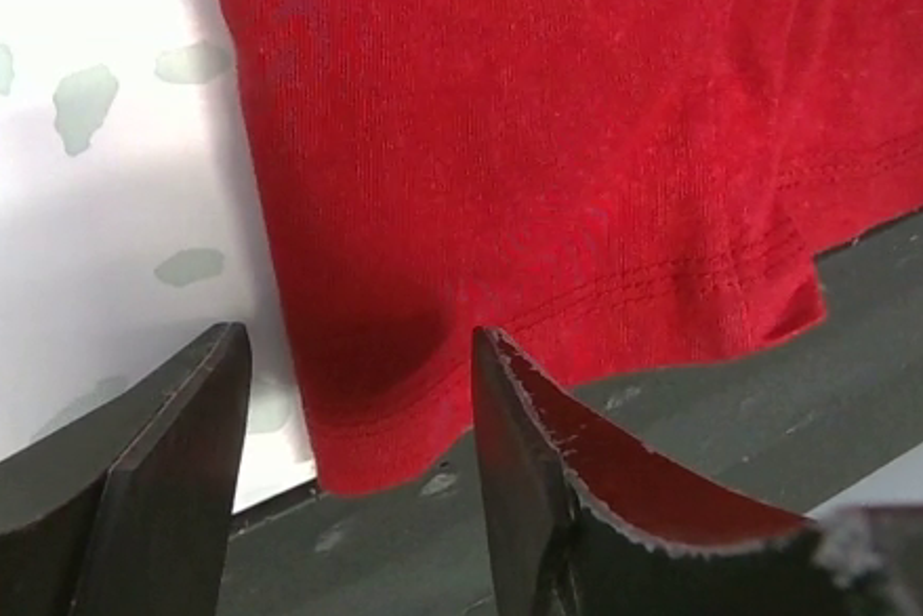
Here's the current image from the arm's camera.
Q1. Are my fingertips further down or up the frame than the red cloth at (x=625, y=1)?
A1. In the frame, the fingertips appear further down.

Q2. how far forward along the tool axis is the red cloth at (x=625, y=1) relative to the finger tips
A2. Measured along the approach axis, the fingertips are short of the red cloth by 4.8 cm.

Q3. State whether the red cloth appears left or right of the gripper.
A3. For alignment with the red cloth, the direction of travel is right.

